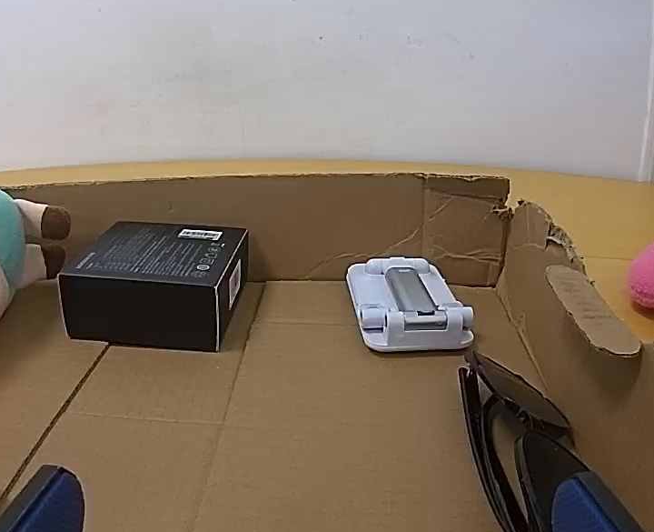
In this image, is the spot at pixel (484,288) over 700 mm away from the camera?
No.

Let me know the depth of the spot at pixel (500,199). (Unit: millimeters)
390 mm.

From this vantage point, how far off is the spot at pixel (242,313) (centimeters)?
36.4 cm.

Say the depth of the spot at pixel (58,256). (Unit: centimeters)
38.3 cm.

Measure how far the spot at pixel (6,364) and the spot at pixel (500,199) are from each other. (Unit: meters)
0.348 m.

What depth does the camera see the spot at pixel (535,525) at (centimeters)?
17.3 cm.

